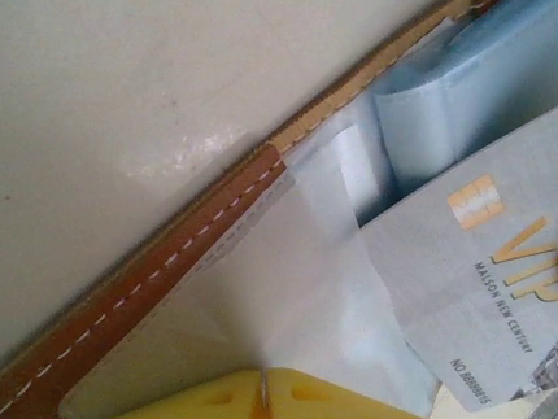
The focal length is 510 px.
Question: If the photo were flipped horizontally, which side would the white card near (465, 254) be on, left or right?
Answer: left

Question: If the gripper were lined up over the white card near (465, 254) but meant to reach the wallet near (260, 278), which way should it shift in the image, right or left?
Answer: left

